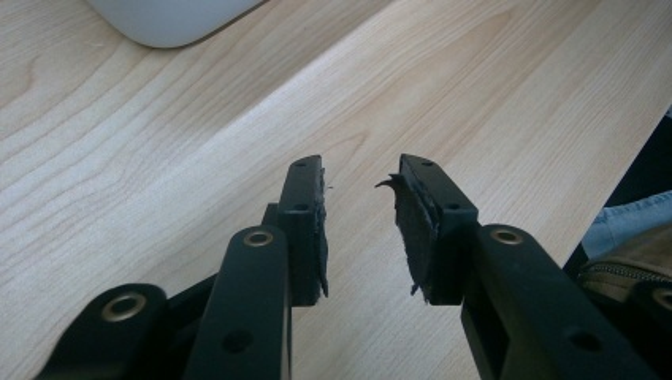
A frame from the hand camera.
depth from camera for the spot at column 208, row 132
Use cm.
16.8 cm.
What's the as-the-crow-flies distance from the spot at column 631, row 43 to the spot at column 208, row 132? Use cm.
29.3 cm.
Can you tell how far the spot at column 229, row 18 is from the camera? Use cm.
18.1 cm.
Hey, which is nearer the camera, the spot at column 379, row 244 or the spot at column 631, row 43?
The spot at column 379, row 244.
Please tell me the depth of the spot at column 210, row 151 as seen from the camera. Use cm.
16.6 cm.
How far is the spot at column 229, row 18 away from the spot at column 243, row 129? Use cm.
6.2 cm.
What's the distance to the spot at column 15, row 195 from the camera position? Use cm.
14.5 cm.
